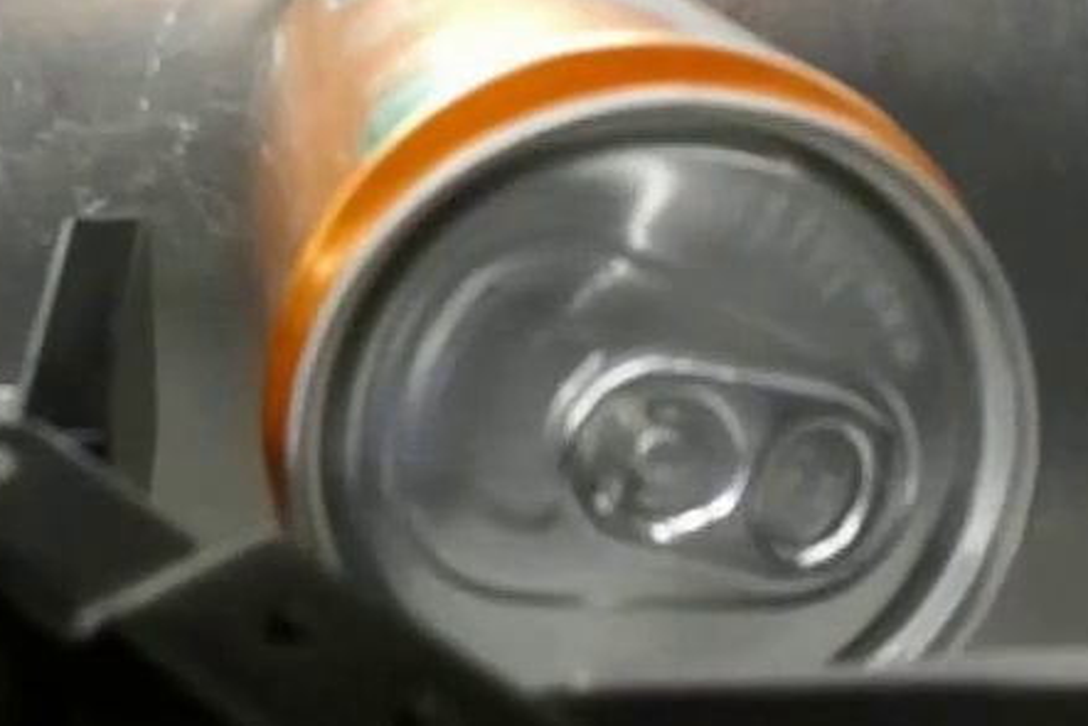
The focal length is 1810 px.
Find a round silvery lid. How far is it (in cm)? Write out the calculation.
Pixel: (665, 468)
Endpoints: (323, 396), (1030, 396)
Apparent span = 1030 - 323 = 707 px
True span ~ 5.3 cm
Distance from the camera = focal length * true span / apparent span = 1810 * 5.3 / 707 = 13.6 cm
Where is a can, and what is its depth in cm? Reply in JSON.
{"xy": [656, 358], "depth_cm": 13.2}
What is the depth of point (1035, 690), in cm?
9.7
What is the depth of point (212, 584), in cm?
9.7
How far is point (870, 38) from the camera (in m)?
0.220
